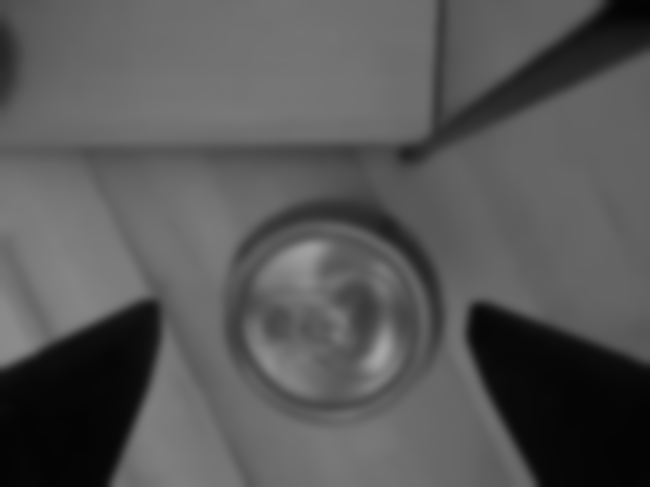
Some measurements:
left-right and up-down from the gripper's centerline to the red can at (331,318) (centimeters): right: 0.2, up: 0.5
